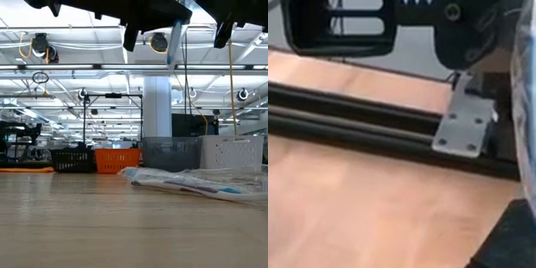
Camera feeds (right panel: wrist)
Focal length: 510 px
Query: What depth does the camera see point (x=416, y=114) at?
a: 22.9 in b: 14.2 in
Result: a: 22.9 in
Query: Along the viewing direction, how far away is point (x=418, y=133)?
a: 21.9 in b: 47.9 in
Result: a: 21.9 in
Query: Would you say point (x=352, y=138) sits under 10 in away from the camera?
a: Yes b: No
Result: b: No
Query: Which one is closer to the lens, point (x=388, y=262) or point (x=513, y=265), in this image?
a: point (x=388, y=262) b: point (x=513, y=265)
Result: b: point (x=513, y=265)
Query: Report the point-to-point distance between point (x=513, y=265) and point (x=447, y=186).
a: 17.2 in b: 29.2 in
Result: a: 17.2 in
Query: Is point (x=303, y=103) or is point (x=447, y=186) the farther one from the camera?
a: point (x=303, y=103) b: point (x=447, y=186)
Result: a: point (x=303, y=103)
